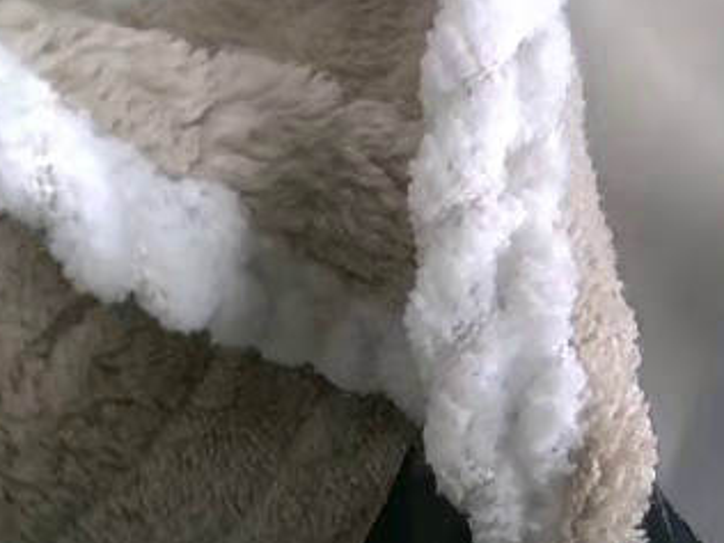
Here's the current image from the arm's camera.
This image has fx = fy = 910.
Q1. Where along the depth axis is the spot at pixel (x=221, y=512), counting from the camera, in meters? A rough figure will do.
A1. 0.09 meters

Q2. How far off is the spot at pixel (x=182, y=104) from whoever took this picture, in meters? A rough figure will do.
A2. 0.08 meters

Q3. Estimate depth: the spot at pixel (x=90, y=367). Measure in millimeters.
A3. 82 millimeters

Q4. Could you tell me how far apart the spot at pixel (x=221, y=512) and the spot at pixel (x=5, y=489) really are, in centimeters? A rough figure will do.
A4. 2 centimeters

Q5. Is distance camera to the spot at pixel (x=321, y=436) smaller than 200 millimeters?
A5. yep

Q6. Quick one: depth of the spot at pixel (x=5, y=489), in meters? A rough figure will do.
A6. 0.08 meters

